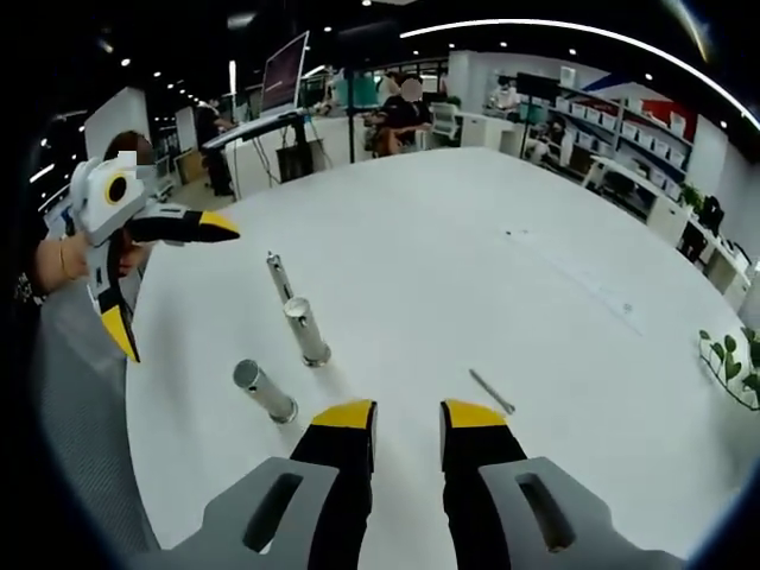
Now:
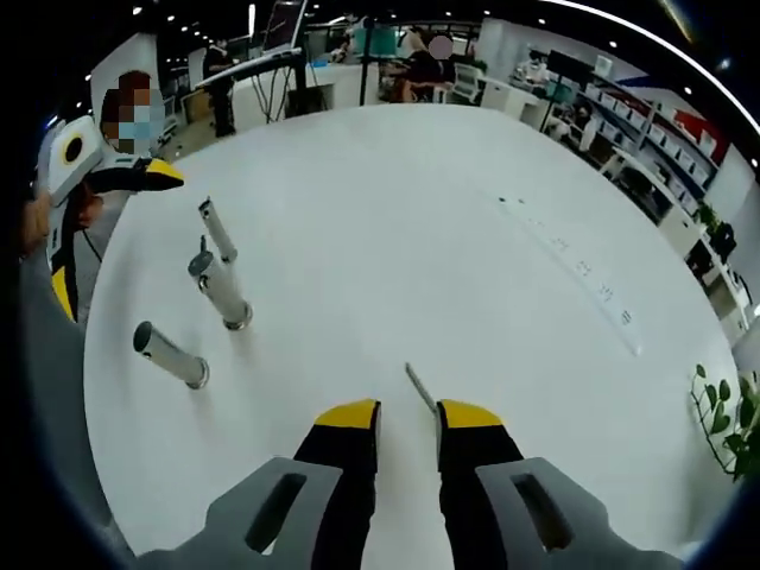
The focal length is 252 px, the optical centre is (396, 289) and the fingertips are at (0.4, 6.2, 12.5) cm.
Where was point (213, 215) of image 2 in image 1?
[281, 269]
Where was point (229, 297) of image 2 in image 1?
[316, 336]
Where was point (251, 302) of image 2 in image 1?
[326, 341]
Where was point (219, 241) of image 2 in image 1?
[284, 291]
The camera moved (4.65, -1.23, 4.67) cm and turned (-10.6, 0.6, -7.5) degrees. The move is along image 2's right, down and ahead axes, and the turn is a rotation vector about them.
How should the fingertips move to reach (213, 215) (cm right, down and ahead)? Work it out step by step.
In image 1: (281, 269)
Lens distortion: too large to triangulate
Depth ≈ 16.2 cm
Right of the camera ≈ -15.2 cm
Down from the camera ≈ -6.2 cm
Offset = (right, down, depth) - fingertips = (-15.2, -6.2, 16.2) - (0.4, 6.2, 12.5) = (-15.6, -12.4, 3.7) cm
Would closing now pinch that exact spot? no
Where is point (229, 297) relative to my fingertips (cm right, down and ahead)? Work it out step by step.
In image 1: (316, 336)
Lens distortion: too large to triangulate
Depth ≈ 14.6 cm
Right of the camera ≈ -11.4 cm
Down from the camera ≈ 0.5 cm
Offset = (right, down, depth) - fingertips = (-11.4, 0.5, 14.6) - (0.4, 6.2, 12.5) = (-11.8, -5.7, 2.1) cm
Would closing now pinch that exact spot? no
